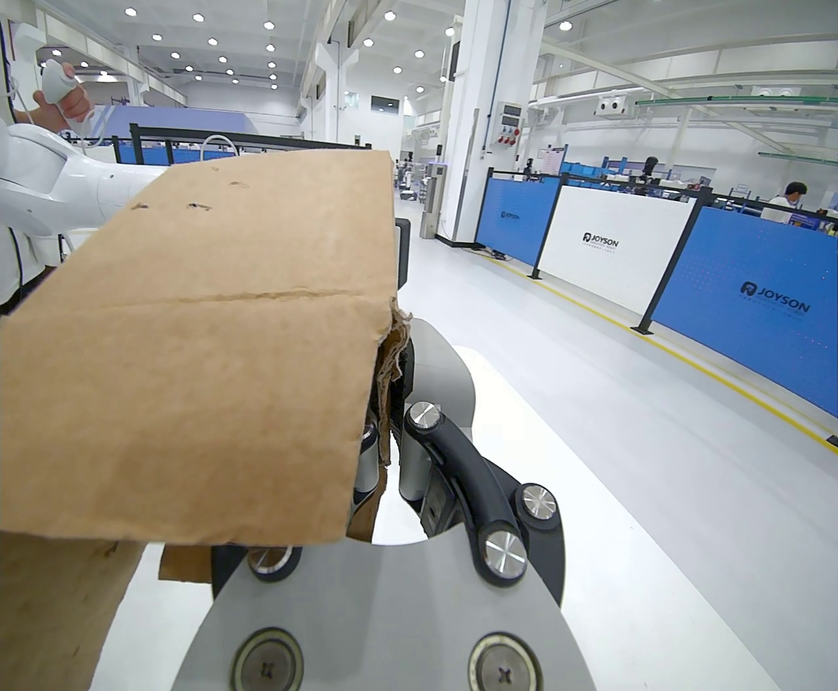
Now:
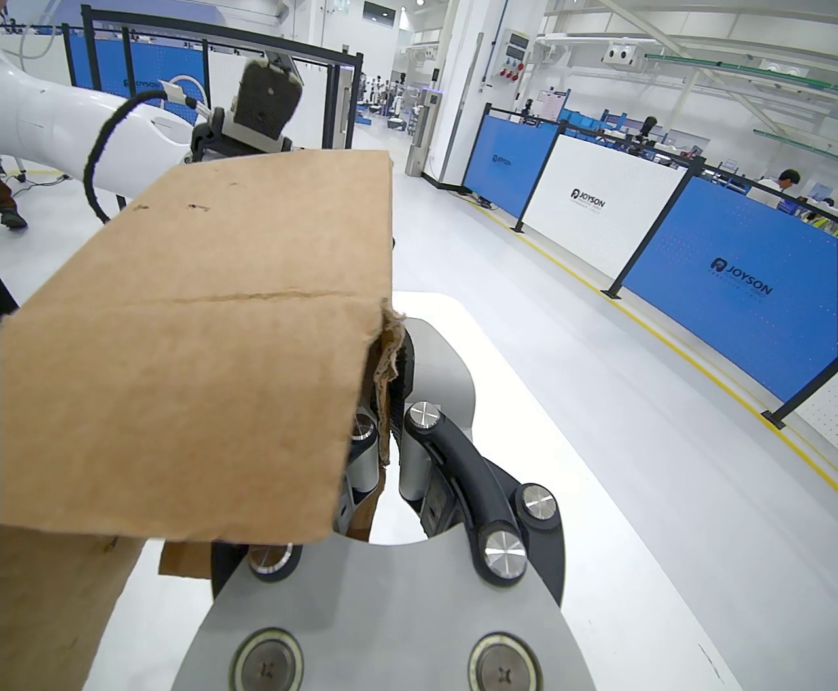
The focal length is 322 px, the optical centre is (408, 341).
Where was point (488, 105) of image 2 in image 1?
[491, 169]
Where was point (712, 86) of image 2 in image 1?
[708, 119]
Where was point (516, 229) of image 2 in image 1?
[533, 276]
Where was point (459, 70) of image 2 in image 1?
[461, 143]
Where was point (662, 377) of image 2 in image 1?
[712, 413]
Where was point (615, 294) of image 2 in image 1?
[646, 330]
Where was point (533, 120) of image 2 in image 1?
[536, 176]
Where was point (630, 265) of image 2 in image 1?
[656, 299]
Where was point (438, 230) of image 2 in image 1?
[456, 285]
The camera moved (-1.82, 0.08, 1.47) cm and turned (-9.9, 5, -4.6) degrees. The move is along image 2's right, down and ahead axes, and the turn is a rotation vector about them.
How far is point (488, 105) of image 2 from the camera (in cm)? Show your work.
Same point in image 1: (491, 169)
Lens distortion: too large to triangulate
Estimated depth: about 341.4 cm
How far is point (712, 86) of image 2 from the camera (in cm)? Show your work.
Same point in image 1: (708, 119)
Lens distortion: too large to triangulate
Estimated depth: about 361.1 cm
